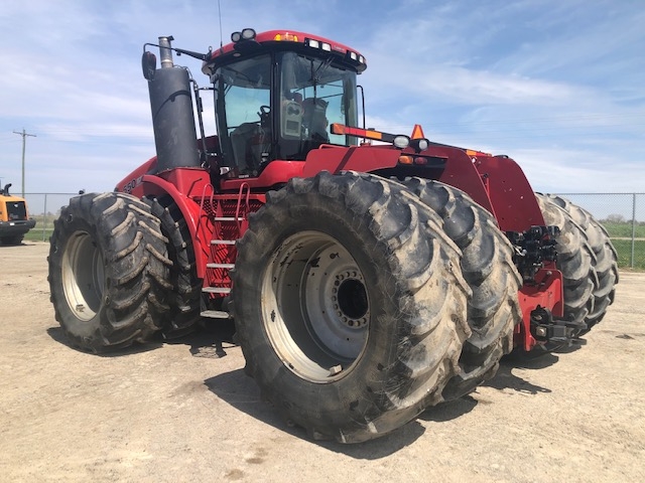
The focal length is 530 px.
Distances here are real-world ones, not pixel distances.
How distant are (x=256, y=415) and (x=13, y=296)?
6811 mm

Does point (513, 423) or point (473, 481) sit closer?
point (473, 481)

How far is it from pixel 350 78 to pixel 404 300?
12.1 feet

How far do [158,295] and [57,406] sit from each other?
1487mm

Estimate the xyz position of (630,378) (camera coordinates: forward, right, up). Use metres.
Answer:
(4.33, 2.52, -1.13)

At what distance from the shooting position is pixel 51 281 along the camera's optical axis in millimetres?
5742

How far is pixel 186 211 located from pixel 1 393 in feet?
7.13

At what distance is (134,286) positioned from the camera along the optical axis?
4.93 metres

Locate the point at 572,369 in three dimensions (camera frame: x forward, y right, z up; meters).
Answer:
(4.59, 2.17, -1.12)

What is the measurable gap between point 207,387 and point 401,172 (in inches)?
90.3

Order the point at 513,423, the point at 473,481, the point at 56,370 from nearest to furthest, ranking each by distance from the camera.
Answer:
the point at 473,481 → the point at 513,423 → the point at 56,370

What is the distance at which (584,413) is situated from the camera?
11.8ft

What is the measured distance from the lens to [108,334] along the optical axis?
4977mm

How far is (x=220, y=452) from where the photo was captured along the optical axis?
3037 mm

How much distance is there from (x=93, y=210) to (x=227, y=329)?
1987 millimetres

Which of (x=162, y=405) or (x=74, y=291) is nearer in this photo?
(x=162, y=405)

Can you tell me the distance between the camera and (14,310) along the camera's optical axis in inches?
293

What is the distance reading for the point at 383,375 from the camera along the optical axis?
110 inches

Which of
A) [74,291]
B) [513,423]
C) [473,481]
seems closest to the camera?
[473,481]

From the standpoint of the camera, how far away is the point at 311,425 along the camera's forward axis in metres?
3.15

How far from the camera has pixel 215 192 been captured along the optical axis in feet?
19.1

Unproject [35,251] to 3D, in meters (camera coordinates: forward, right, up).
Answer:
(18.64, -10.11, -0.34)

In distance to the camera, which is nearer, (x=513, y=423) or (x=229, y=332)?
(x=513, y=423)
